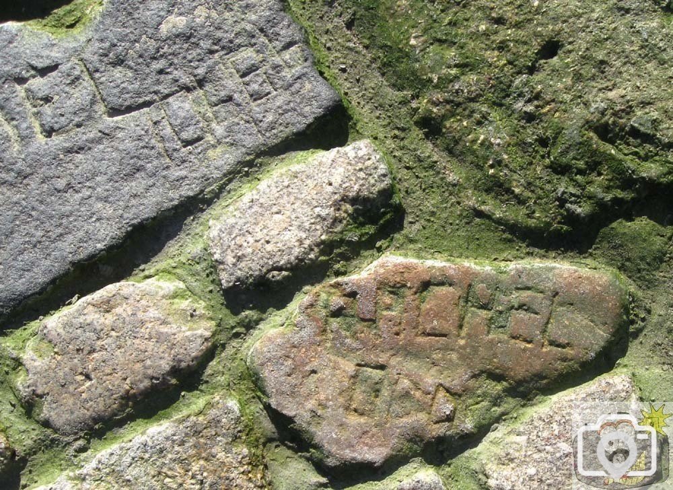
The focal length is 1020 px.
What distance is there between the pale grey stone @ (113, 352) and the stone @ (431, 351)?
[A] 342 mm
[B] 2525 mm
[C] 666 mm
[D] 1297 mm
[A] 342 mm
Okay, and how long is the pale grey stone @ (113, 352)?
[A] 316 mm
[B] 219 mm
[B] 219 mm
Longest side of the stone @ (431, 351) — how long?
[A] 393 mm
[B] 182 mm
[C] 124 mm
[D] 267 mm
[A] 393 mm
